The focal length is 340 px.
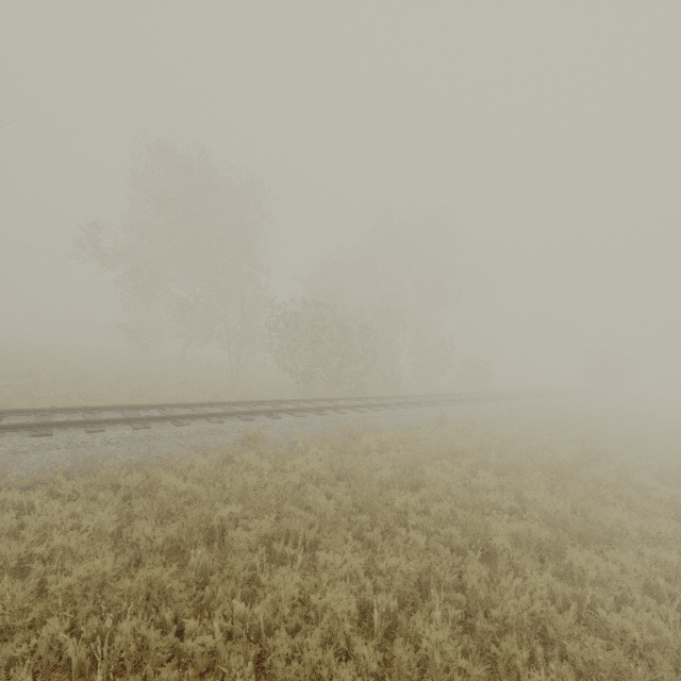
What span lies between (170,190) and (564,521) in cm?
2865

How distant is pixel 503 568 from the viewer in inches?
200

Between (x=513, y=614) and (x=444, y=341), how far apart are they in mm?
25300

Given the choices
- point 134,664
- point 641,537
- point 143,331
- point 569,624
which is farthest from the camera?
point 143,331

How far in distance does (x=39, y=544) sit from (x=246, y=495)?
283 centimetres

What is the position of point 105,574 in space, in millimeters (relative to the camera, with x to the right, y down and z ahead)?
(-2888, 2875, 4191)

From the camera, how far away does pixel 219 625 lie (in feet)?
12.3

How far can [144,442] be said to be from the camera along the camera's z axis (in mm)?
8398

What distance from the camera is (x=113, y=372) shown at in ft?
64.4

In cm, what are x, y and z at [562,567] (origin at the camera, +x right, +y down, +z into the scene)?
(353, 361, 542)

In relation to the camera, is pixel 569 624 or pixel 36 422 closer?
pixel 569 624

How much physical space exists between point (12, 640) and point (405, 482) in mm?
6472

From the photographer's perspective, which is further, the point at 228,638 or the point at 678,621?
the point at 678,621

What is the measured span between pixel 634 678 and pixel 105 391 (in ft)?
53.8

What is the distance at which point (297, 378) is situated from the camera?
736 inches

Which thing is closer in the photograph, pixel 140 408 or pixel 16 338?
pixel 140 408

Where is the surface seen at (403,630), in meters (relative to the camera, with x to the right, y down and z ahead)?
(0.73, 3.33, 3.91)

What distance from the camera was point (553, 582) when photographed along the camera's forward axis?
488 cm

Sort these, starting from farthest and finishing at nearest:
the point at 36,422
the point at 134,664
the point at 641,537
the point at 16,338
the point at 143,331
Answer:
the point at 16,338, the point at 143,331, the point at 36,422, the point at 641,537, the point at 134,664
